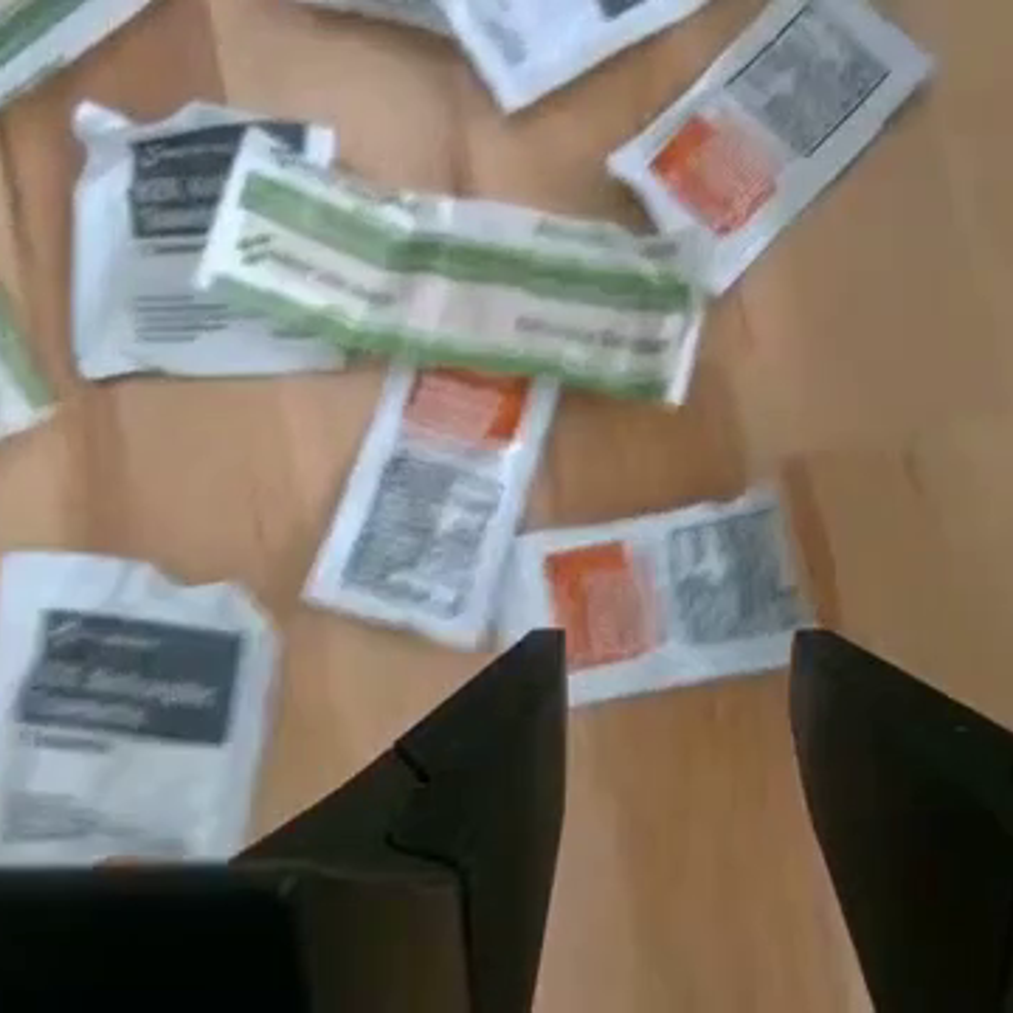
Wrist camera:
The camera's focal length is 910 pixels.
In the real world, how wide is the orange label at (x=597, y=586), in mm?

Approximately 17 millimeters.

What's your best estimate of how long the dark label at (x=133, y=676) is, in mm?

Approximately 36 millimeters.

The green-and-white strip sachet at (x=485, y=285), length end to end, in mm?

Approximately 85 millimeters.

